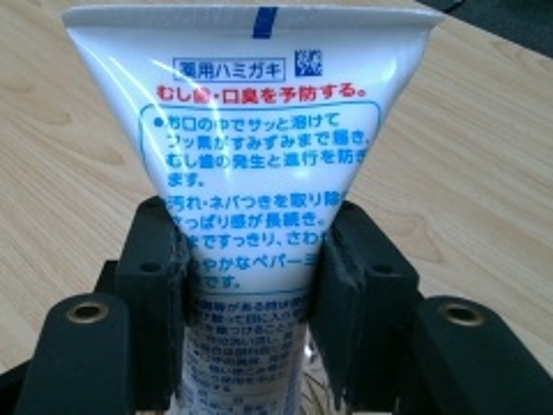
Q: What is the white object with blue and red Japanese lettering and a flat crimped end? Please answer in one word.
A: Toothpaste
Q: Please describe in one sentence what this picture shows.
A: A white tube printed with blue and red Japanese text is positioned between the black jaws of a gripper, above a light wood-grain surface.
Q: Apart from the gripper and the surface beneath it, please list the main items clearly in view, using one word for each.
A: Tube
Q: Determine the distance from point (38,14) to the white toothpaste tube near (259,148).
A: 34.3 centimetres.
